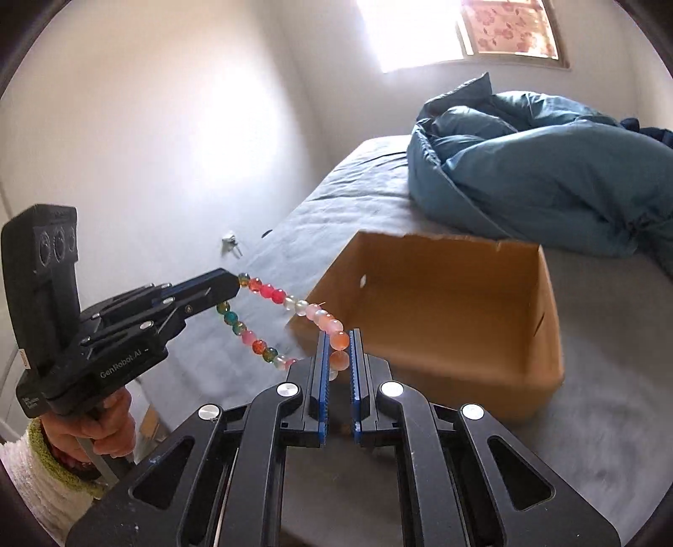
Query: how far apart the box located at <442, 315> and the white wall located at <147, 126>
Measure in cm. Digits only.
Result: 149.1
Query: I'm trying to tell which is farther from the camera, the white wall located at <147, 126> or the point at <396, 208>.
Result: white wall located at <147, 126>
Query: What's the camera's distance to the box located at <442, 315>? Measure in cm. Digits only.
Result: 38.4
